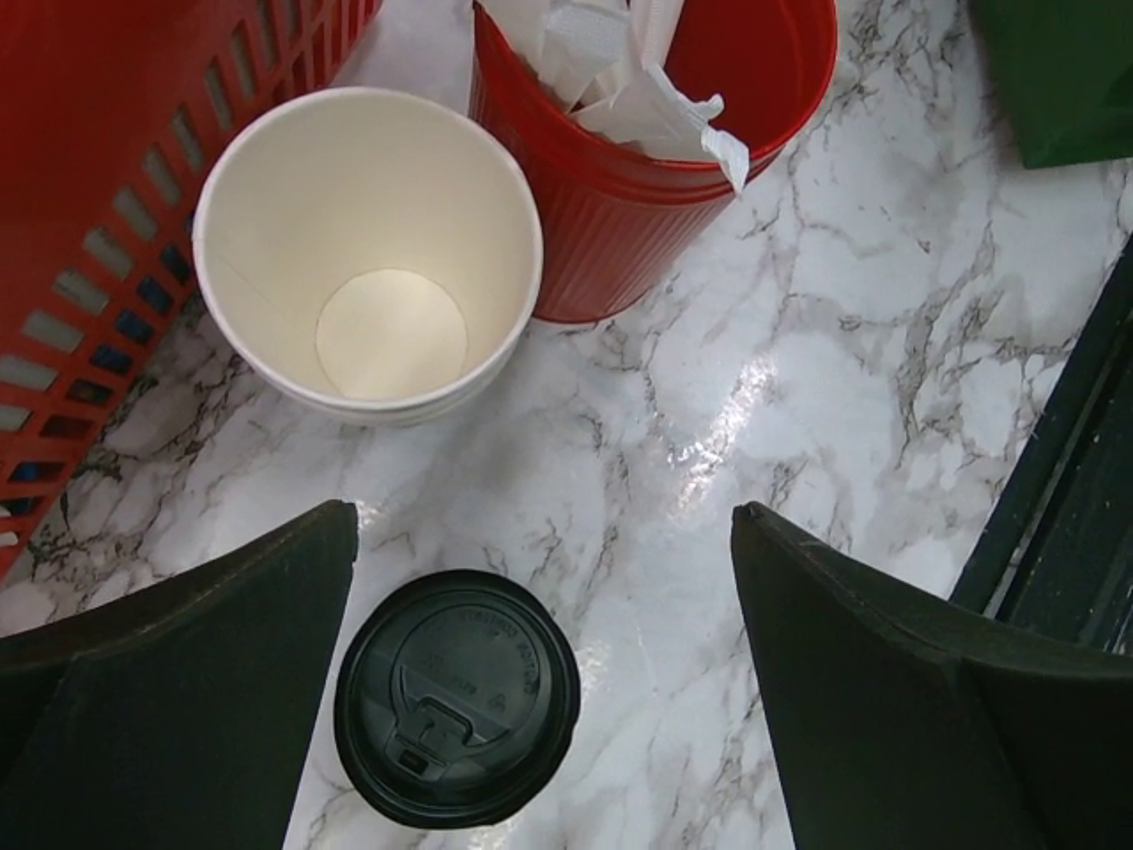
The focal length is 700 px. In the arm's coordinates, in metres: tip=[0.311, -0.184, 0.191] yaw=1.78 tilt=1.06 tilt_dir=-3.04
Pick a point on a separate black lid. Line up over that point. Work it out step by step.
Separate black lid: pixel (457, 723)
Going straight down, the gripper lands at: (490, 541)
Gap right in the picture ≈ -0.014 m
Gap up in the picture ≈ -0.072 m
Picture right, in the arm's axes = (cos(yaw), sin(yaw)) = (cos(1.78), sin(1.78)) = (-0.208, 0.978)
Picture up, in the arm's axes = (-sin(yaw), cos(yaw)) = (-0.978, -0.208)
Move = gap right · picture right + gap up · picture up = -0.014 · (-0.208, 0.978) + (-0.072) · (-0.978, -0.208) = (0.073, 0.001) m
Target = tip + move = (0.311, -0.184) + (0.073, 0.001) = (0.384, -0.183) m
Distance to move = √(0.073² + 0.001²) = 0.073 m
Lined up already (within 0.02 m)? 0.073 ≥ 0.02, so no
